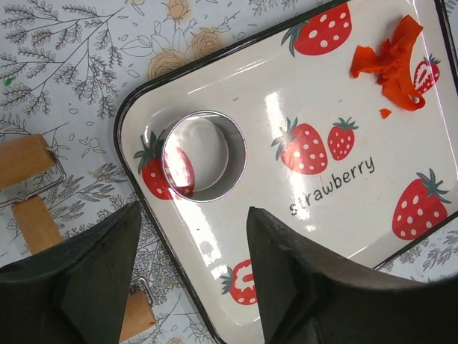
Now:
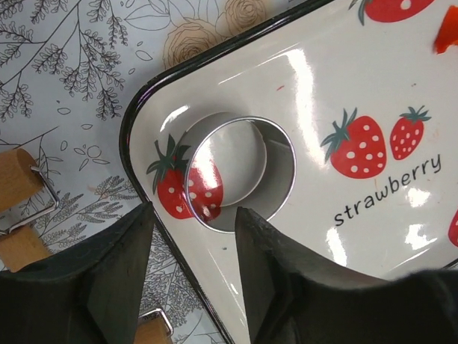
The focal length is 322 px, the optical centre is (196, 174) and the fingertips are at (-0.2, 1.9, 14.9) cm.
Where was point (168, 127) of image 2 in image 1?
[151, 125]
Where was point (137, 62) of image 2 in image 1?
[128, 78]
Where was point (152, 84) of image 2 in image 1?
[139, 90]
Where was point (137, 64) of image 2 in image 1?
[128, 79]
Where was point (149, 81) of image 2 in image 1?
[137, 88]
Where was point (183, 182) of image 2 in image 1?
[162, 169]
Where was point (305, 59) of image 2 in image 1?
[253, 78]
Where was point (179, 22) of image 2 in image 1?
[159, 52]
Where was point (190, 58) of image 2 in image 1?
[167, 73]
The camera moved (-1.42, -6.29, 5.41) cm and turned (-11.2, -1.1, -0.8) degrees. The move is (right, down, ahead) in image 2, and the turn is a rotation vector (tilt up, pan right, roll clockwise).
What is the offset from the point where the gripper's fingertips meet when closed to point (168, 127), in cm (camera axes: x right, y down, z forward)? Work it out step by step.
In image 1: (151, 125)
Lens distortion: small
Corrected for the turn = (151, 125) rotated by (11.2, 1.1, 0.8) degrees = (156, 57)
Parallax in y = 57 − 127 = -70 px
Pixels from centre = 57 − 174 = -117 px
Depth = (focal length × move down − pixels from centre × move ahead) / parallax = (322 × (-6.29) − (-117) × 5.41) / (-70) = (-2025.38 − (-632.97)) / (-70) = -1392.41 / (-70) = 19.9 cm
Right of the camera = (x − centre x) × depth / focal length = (168 − 196) × 19.9 / 322 = -1.7 cm
Down from the camera = (y − centre y) × depth / focal length = (127 − 174) × 19.9 / 322 = -2.9 cm
Offset = (right, down, depth) − fingertips = (-1.7, -2.9, 19.9) − (-0.2, 1.9, 14.9) = (-1.5, -4.8, 5.0) cm
Is that point where the fingertips would close? no
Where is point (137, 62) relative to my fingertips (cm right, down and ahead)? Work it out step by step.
In image 1: (128, 78)
Lens distortion: small
Corrected for the turn = (128, 78) rotated by (11.2, 1.1, 0.8) degrees = (131, 4)
Parallax in y = 4 − 62 = -58 px
Pixels from centre = 4 − 174 = -170 px
Depth = (focal length × move down − pixels from centre × move ahead) / parallax = (322 × (-6.29) − (-170) × 5.41) / (-58) = (-2025.38 − (-919.7)) / (-58) = -1105.68 / (-58) = 19.1 cm
Right of the camera = (x − centre x) × depth / focal length = (137 − 196) × 19.1 / 322 = -3.5 cm
Down from the camera = (y − centre y) × depth / focal length = (62 − 174) × 19.1 / 322 = -6.6 cm
Offset = (right, down, depth) − fingertips = (-3.5, -6.6, 19.1) − (-0.2, 1.9, 14.9) = (-3.3, -8.5, 4.2) cm
Is that point where the fingertips would close? no
